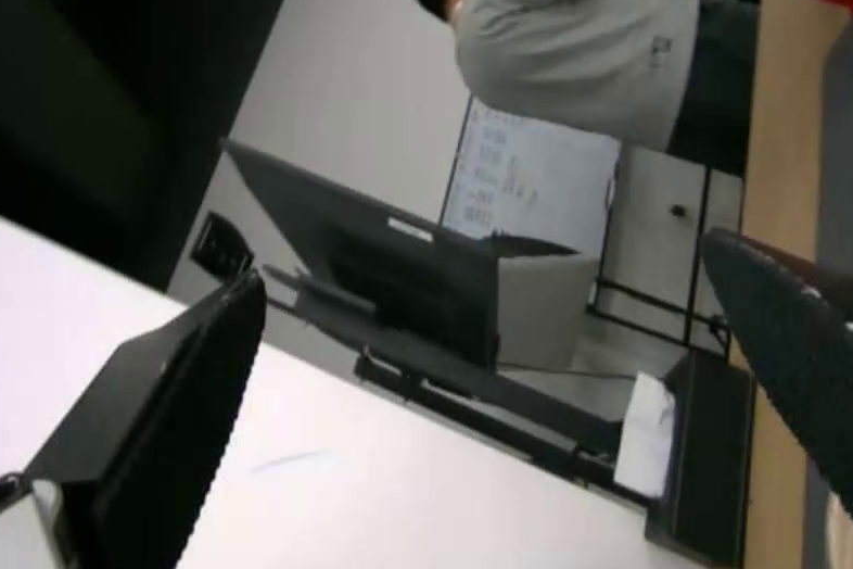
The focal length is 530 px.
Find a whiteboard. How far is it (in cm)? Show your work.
Position in the image: (529, 178)
Edges: (455, 164), (611, 200)
Size in the image = sqrt((611 - 455)**2 + (200 - 164)**2) = 160 px
Physical size ~ 95.6 cm
Depth = focal length * physical size / size in the image = 530 * 95.6 / 160 = 316.7 cm
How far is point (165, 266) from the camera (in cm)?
333.3
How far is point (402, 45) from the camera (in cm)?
366.2
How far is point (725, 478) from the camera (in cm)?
70.4
